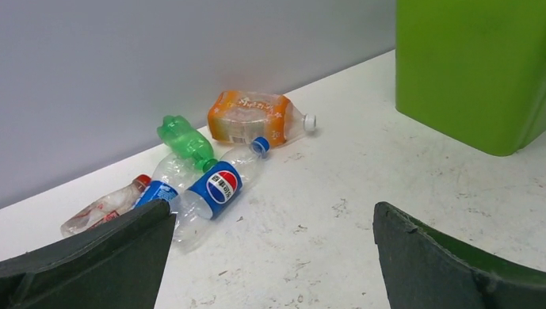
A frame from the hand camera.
Q1. In this image, which is closer: the Pepsi bottle @ (213, 190) or the spot at pixel (208, 4)?
A1. The Pepsi bottle @ (213, 190)

Q2. What margin of depth does the spot at pixel (17, 236) have over the spot at pixel (463, 34)? No need to be exact.
A2. 0.10m

Q3. Taking 1m as the threshold, is the spot at pixel (379, 156) beyond it from the camera?
A3. No

Q4. Distance between the spot at pixel (463, 34) and the Pepsi bottle @ (213, 190) please
No need to be exact.
A4. 0.42m

Q5. Depth estimate for the spot at pixel (131, 47), please. No need to be exact.
A5. 0.60m

